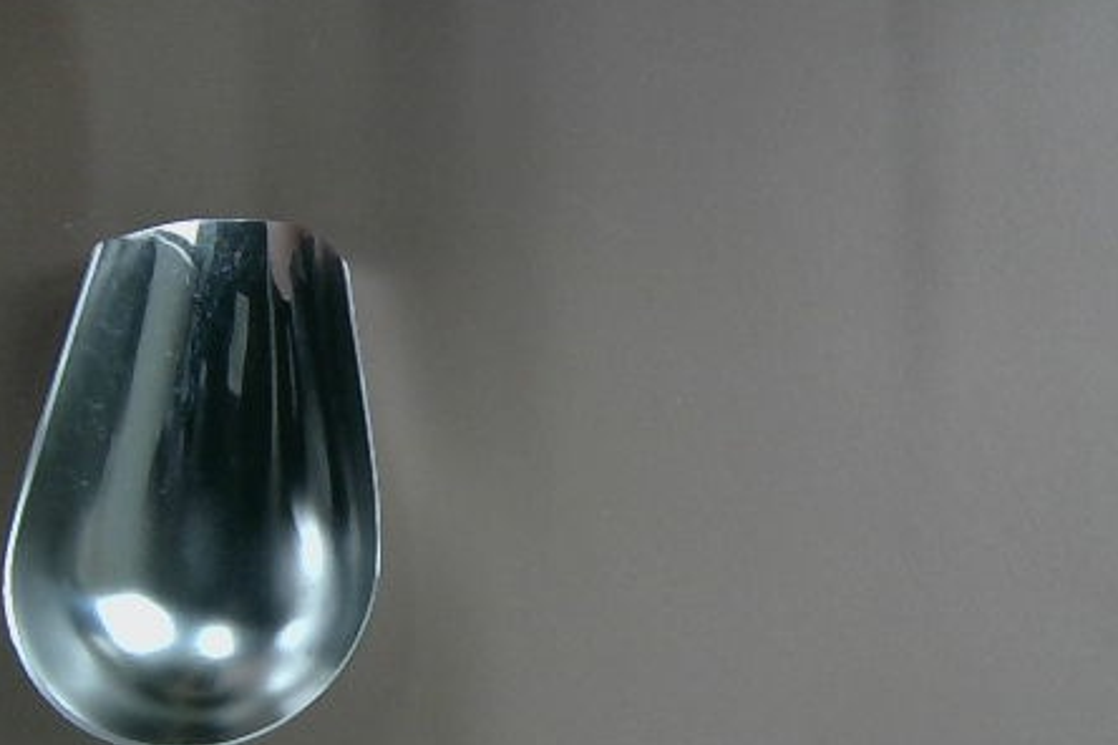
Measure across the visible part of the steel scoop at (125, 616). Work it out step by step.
True size ≈ 9.1 cm
Edge pixels: (3, 586), (340, 670)
Apparent size = sqrt((340 - 3)^2 + (670 - 586)^2) = 347 px
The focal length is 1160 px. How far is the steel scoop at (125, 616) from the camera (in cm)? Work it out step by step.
Distance = focal length * true size / apparent size = 1160 * 9.1 / 347 = 30.4 cm
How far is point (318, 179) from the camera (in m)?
0.35
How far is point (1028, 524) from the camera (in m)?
0.37
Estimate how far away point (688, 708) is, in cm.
36.6
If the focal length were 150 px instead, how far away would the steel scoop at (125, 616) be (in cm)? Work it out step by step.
Distance = focal length * true size / apparent size = 150 * 9.1 / 347 = 3.9 cm
